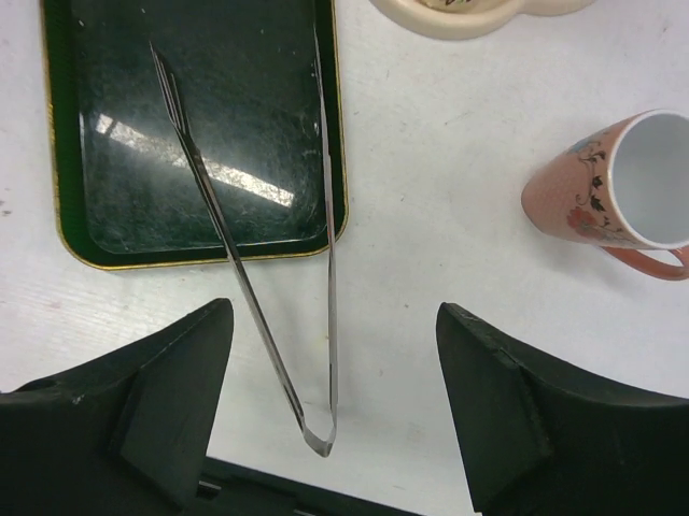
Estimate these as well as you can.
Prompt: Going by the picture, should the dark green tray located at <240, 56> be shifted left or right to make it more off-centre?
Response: left

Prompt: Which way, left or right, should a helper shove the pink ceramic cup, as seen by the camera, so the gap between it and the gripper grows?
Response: right

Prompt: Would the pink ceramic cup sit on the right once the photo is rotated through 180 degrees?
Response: no

